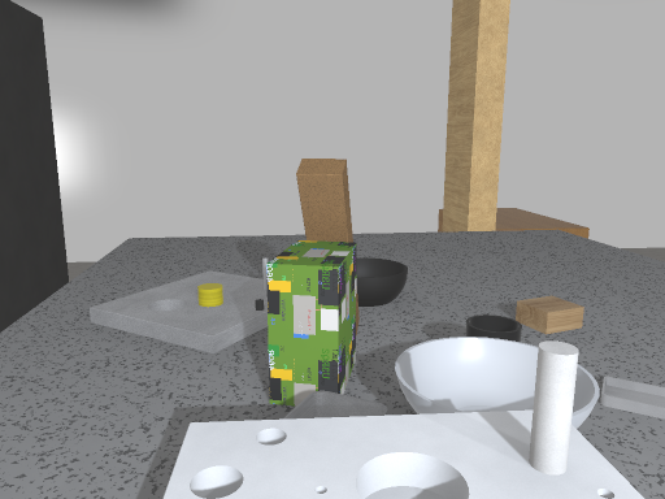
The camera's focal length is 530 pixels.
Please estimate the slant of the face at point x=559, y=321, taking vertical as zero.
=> 0 deg
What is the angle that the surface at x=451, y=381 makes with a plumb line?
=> 45 deg
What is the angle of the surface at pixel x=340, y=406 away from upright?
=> 0 deg
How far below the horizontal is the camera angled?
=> 12 deg
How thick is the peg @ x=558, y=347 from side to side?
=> 1.7 cm
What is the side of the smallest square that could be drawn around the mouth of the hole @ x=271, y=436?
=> 1.6 cm
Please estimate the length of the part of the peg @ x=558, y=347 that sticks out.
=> 5.8 cm
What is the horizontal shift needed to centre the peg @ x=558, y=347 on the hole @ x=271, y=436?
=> 13.5 cm
